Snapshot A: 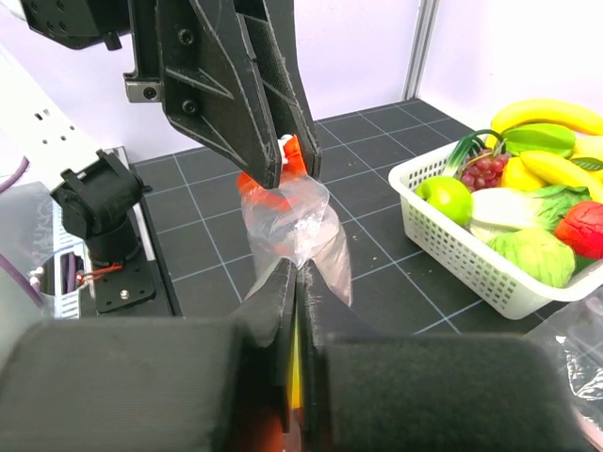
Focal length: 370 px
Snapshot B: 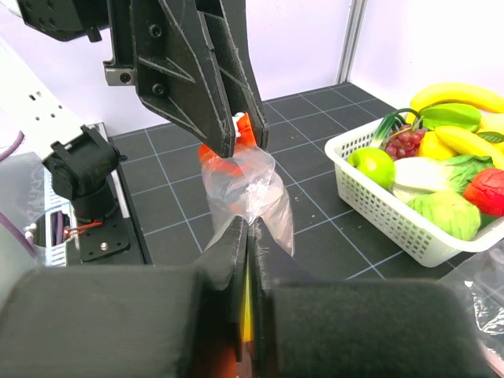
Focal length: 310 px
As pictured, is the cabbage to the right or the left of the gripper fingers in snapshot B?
Right

